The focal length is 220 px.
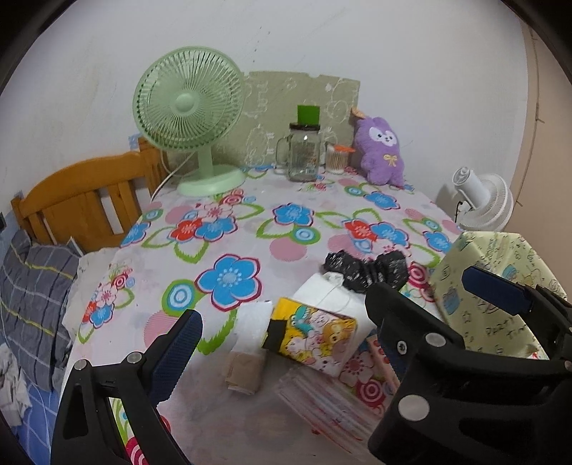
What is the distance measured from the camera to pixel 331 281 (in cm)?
23.4

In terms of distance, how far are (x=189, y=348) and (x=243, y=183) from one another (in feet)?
1.530

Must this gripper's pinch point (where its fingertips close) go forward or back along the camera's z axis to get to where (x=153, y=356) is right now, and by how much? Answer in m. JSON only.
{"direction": "back", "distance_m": 0.063}

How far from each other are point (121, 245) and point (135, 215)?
0.365 metres

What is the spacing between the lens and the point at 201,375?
17.1cm

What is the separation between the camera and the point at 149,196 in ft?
1.924

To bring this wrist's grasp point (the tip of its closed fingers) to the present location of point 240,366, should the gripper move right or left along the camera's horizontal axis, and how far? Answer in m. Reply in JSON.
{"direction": "left", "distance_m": 0.042}

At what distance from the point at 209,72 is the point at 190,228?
0.922 feet

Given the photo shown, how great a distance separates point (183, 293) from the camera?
24.4 centimetres

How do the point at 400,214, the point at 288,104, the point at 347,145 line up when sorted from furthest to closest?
1. the point at 347,145
2. the point at 288,104
3. the point at 400,214

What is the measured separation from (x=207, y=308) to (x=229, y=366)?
0.081 metres

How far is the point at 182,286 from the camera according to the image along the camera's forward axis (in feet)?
0.831

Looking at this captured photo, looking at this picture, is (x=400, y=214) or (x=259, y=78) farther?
(x=259, y=78)

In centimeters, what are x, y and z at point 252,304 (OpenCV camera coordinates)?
(-3.7, 5.6, 21.9)

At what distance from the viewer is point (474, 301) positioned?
0.164 metres

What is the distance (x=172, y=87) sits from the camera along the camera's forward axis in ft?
0.856

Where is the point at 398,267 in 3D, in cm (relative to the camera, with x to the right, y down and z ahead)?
(12.9, 2.0, 23.5)

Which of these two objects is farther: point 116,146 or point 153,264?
point 116,146

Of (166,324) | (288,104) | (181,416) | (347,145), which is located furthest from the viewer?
(347,145)

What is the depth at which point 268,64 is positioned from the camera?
42.4 cm

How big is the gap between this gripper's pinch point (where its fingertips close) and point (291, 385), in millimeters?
78

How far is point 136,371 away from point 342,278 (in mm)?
219

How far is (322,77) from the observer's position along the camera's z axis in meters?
0.464

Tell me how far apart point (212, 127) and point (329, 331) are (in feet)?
1.252

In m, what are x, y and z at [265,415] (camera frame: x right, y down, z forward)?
(-0.019, 0.139, 0.146)

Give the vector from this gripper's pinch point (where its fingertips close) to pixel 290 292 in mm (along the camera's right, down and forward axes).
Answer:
(3, 15, 125)

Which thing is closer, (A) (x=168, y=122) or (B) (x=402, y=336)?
(B) (x=402, y=336)
